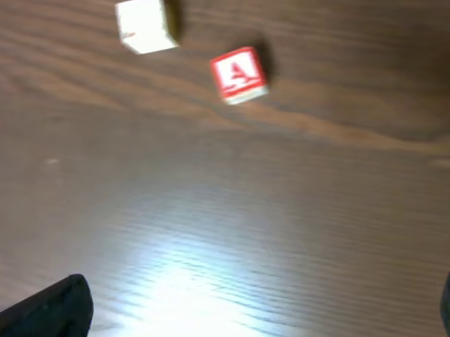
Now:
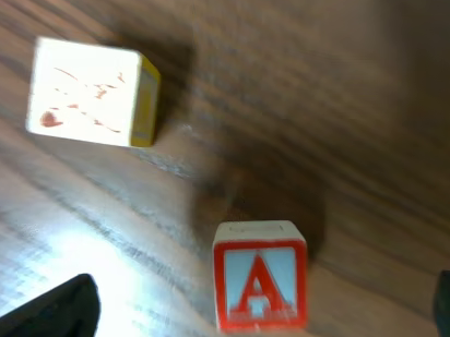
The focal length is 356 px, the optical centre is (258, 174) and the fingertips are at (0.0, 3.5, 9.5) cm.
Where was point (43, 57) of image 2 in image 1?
[120, 9]
